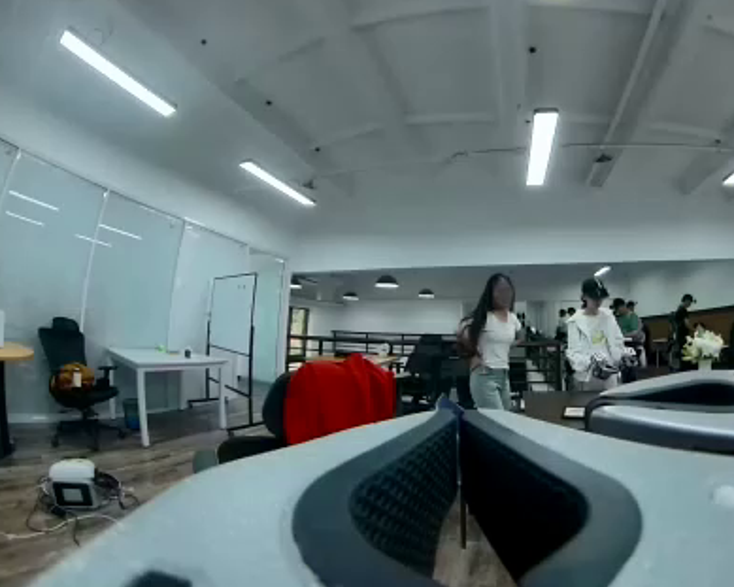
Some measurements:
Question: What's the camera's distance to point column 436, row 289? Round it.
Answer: 18 feet.

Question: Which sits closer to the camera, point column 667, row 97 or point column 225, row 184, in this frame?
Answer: Point column 667, row 97.

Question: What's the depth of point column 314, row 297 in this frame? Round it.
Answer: 23 feet.

